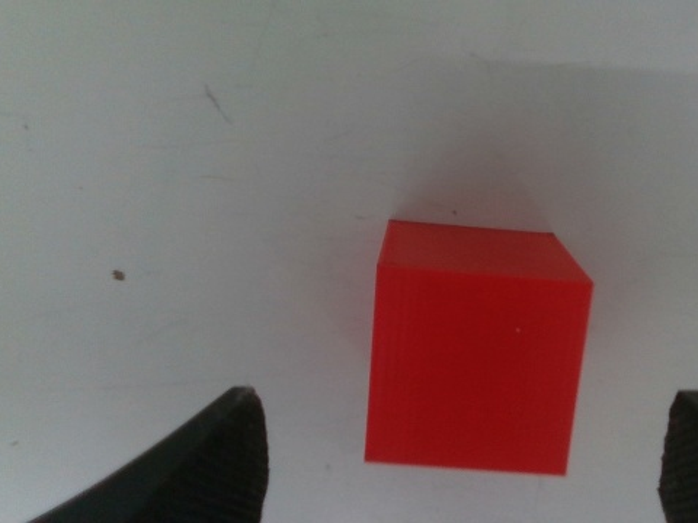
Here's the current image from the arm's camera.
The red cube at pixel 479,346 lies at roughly 147 mm from the camera.
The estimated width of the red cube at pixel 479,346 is 48 mm.
